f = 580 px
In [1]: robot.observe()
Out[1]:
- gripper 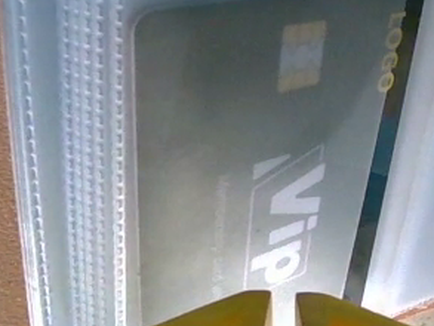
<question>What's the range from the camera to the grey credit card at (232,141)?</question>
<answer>3.5in.</answer>
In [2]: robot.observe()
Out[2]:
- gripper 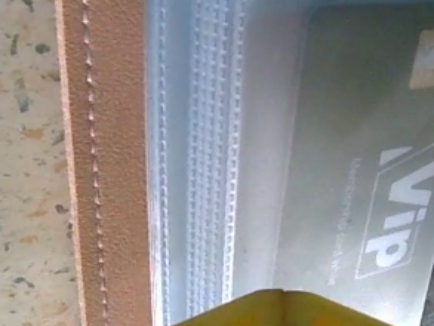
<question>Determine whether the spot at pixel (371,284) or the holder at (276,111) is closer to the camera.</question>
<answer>The holder at (276,111).</answer>
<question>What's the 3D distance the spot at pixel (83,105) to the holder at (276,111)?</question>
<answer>1.1in.</answer>
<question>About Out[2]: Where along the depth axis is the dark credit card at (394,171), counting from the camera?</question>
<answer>4.3in.</answer>
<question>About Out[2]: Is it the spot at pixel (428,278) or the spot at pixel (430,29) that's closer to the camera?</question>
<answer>The spot at pixel (430,29).</answer>
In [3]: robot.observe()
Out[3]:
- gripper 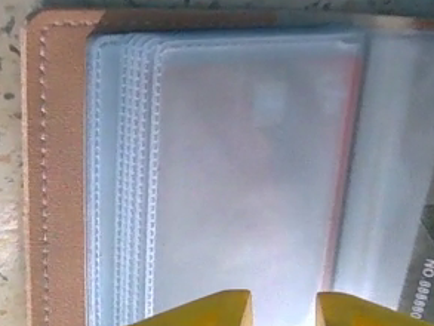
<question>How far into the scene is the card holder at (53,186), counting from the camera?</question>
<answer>5.0in.</answer>
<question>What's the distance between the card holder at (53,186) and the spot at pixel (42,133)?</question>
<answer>0.5in.</answer>
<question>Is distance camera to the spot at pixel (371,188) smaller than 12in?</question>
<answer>Yes.</answer>
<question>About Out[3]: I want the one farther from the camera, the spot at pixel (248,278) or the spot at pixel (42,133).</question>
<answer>The spot at pixel (248,278).</answer>
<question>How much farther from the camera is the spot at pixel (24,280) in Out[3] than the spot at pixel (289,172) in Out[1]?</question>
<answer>1.6in.</answer>
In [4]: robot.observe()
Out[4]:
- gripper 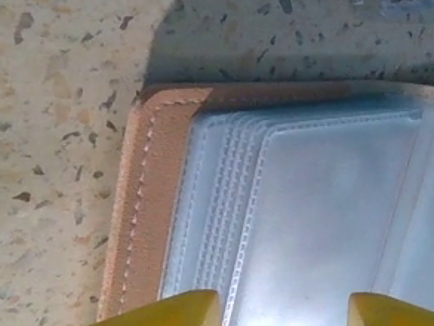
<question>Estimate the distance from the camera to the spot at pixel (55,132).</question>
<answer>4.0in.</answer>
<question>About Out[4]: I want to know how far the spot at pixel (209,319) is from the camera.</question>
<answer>3.4in.</answer>
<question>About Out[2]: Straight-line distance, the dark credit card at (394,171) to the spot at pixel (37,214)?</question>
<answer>2.5in.</answer>
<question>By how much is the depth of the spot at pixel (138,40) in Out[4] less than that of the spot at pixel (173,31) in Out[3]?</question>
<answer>0.8in.</answer>
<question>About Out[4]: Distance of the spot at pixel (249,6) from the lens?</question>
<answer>4.5in.</answer>
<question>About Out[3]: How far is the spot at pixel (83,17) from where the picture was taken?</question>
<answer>4.5in.</answer>
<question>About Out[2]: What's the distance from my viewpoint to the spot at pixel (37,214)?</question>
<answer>3.9in.</answer>
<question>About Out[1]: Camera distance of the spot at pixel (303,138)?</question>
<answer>3.8in.</answer>
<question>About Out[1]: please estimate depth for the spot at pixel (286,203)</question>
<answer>4.1in.</answer>
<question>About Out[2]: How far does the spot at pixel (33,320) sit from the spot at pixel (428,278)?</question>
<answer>3.3in.</answer>
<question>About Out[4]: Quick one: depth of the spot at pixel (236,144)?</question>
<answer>4.4in.</answer>
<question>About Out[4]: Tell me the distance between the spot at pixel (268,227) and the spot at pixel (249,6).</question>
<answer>1.8in.</answer>
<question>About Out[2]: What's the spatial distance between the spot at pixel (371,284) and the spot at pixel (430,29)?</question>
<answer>2.2in.</answer>
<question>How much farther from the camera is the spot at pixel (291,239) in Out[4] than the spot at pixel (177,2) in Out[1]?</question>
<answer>2.2in.</answer>
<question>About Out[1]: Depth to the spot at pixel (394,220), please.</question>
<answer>5.1in.</answer>
